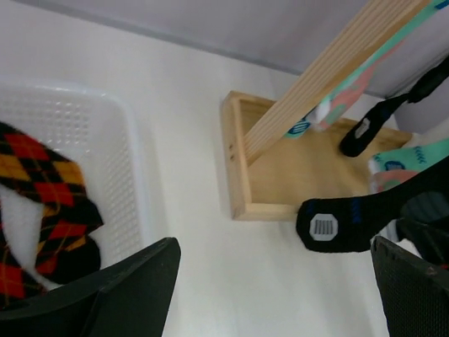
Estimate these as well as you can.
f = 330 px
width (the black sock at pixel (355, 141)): 4.6 cm
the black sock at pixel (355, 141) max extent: 16.9 cm
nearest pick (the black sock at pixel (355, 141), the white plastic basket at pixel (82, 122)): the white plastic basket
